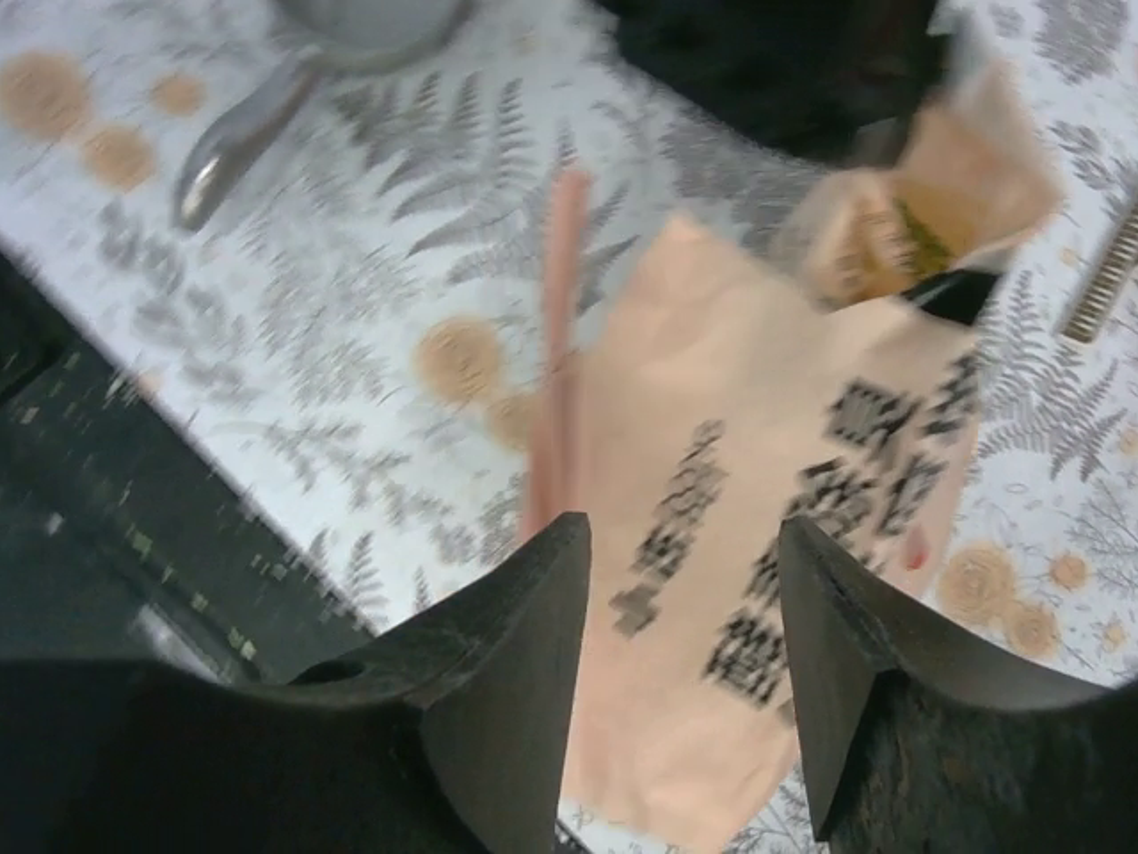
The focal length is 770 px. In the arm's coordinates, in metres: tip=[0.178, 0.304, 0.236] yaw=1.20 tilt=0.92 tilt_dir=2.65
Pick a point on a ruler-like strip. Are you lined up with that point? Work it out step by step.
Ruler-like strip: at (1101, 292)
Spot straight below the gripper: (641, 507)
Gap right in the picture ~ 0.264 m
Gap up in the picture ~ 0.105 m
Picture right, in the arm's axes = (cos(yaw), sin(yaw)) = (cos(1.20), sin(1.20)) = (0.362, 0.932)
Picture up, in the arm's axes = (-sin(yaw), cos(yaw)) = (-0.932, 0.362)
Move = gap right * picture right + gap up * picture up = 0.264 * (0.362, 0.932) + 0.105 * (-0.932, 0.362) = (-0.002, 0.284) m
Goal = tip + move = (0.178, 0.304) + (-0.002, 0.284) = (0.176, 0.588) m
Distance to move = sqrt((-0.002)**2 + 0.284**2) = 0.284 m
Lined up (within 0.02 m)? 0.284 >= 0.02, so no
